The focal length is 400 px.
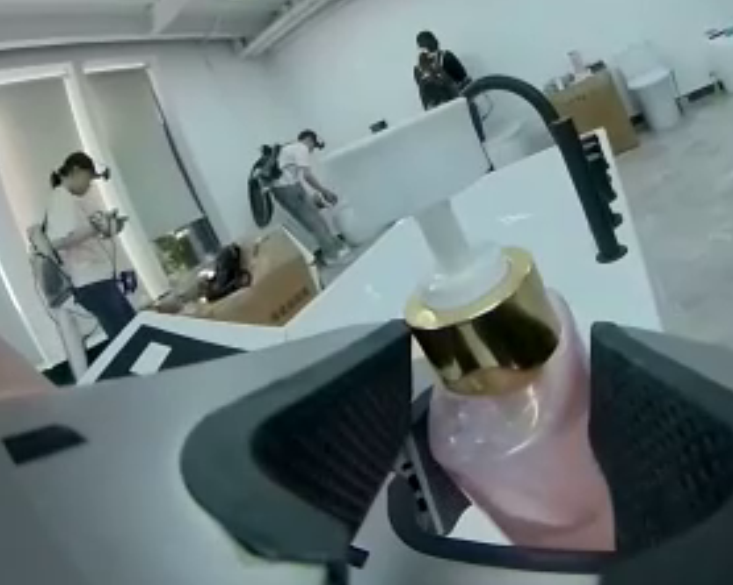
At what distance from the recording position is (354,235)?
162.85 inches

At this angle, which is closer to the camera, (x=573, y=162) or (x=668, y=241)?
(x=573, y=162)

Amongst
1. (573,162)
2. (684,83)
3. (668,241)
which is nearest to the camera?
(573,162)

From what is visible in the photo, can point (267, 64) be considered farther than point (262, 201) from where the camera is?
Yes

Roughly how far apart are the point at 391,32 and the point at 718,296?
3717 mm

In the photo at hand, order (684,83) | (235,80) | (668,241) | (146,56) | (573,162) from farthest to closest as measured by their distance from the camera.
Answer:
1. (235,80)
2. (146,56)
3. (684,83)
4. (668,241)
5. (573,162)

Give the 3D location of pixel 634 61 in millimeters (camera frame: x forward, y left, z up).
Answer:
(2341, -2133, 1770)

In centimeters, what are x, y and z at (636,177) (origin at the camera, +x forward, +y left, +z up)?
(190.9, -155.7, 58.0)

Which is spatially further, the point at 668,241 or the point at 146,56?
the point at 146,56

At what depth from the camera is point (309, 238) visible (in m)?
3.924

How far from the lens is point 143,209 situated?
3503 millimetres

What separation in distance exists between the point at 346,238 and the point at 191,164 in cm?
165.5

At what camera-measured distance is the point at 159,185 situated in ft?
11.893

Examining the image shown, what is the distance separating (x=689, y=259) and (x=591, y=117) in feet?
5.804

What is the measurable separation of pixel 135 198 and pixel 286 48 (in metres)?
2.336

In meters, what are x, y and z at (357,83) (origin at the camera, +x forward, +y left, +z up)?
(3.912, 0.198, 2.158)

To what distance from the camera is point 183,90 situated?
3.620 meters

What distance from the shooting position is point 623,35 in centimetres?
235.3

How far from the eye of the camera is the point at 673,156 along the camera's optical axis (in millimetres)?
1810

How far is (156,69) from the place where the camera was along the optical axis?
3.423 metres

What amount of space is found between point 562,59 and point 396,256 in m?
2.897

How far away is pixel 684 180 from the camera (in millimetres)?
1537

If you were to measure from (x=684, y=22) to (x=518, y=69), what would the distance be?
62.72 inches
